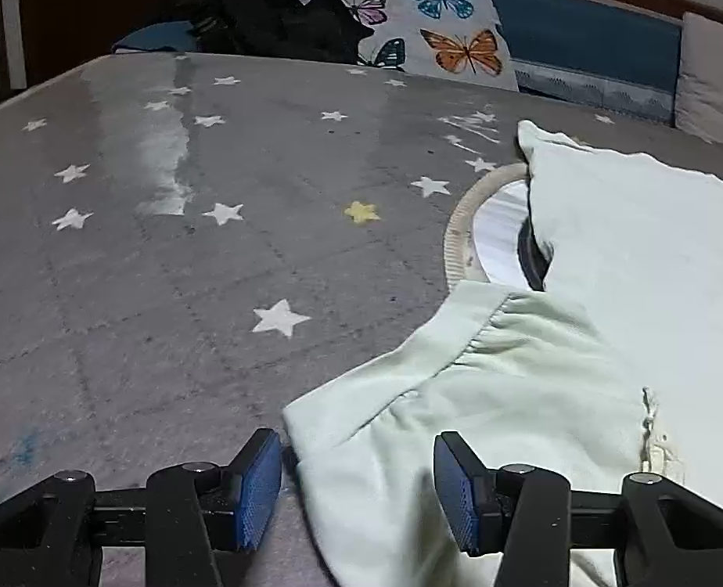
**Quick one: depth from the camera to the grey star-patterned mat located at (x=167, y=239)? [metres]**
0.296m

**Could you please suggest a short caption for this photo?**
Gripper above pale clothing

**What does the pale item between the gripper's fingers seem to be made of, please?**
Soft fabric

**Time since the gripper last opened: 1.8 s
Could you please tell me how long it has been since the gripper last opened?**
It has been 1.8 s since the gripper last opened.

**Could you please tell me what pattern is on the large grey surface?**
Scattered stars

